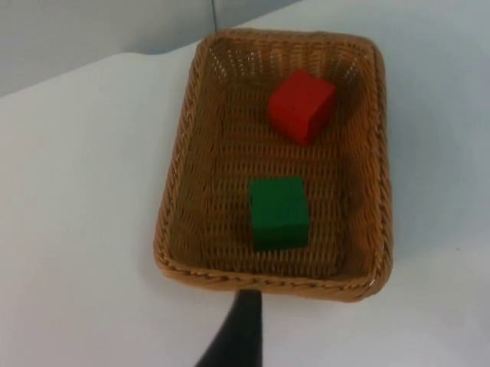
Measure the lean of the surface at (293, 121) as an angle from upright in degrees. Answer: approximately 0 deg
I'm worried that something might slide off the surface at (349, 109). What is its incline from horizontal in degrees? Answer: approximately 67 deg
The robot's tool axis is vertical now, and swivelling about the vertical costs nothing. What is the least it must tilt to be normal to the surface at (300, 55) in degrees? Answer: approximately 73 deg
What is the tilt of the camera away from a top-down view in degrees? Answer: approximately 31 deg
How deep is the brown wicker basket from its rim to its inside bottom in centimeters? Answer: approximately 6 centimetres
